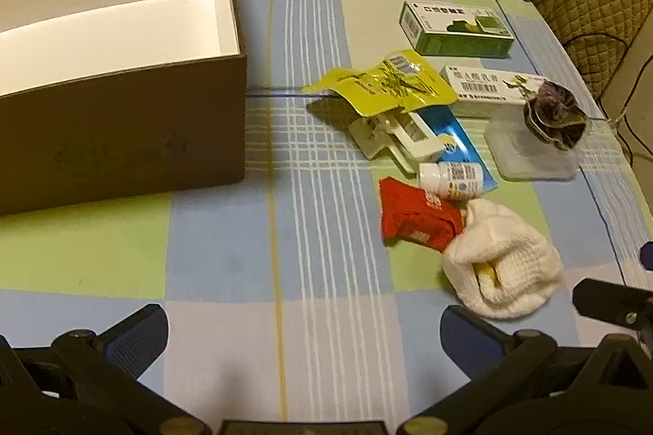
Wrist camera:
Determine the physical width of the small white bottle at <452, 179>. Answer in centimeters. Close to 2.8 cm.
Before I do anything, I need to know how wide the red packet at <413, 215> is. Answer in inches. 1.5 in or so.
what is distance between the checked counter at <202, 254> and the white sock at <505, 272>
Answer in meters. ~0.195 m
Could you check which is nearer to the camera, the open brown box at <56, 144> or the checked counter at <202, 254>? The open brown box is nearer.
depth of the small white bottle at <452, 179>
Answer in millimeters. Estimated at 285 mm.
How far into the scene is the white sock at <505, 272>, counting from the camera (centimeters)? Its depth is about 23.6 cm.
